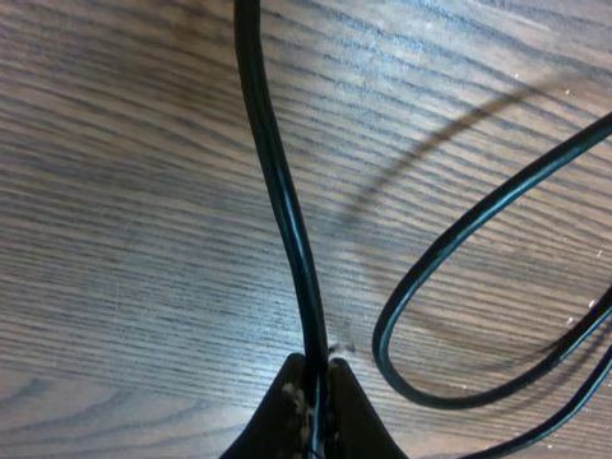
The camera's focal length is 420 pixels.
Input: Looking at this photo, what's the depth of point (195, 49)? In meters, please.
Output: About 0.12 meters
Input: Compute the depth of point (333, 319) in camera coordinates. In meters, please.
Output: About 0.16 meters
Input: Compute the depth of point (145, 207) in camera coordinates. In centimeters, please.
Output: About 14 centimeters
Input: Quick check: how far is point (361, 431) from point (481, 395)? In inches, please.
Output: About 5 inches
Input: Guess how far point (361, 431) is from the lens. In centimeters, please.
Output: About 6 centimeters
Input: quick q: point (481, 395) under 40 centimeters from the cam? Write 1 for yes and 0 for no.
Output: 1
